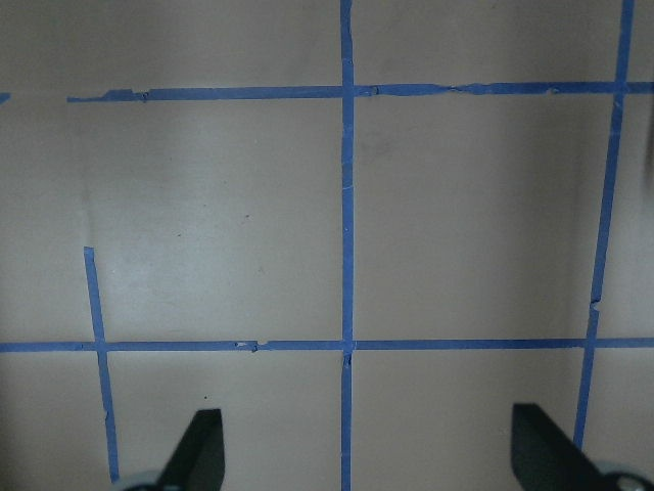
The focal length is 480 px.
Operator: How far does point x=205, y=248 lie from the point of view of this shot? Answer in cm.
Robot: 45.0
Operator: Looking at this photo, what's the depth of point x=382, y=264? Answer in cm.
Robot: 45.1
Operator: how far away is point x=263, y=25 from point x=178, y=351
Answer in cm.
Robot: 31.6
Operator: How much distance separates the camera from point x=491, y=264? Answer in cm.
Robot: 45.0
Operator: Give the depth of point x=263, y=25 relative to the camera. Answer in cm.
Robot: 40.5
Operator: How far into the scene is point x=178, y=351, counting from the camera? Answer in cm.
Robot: 47.4
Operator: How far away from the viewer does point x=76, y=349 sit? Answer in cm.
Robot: 47.4
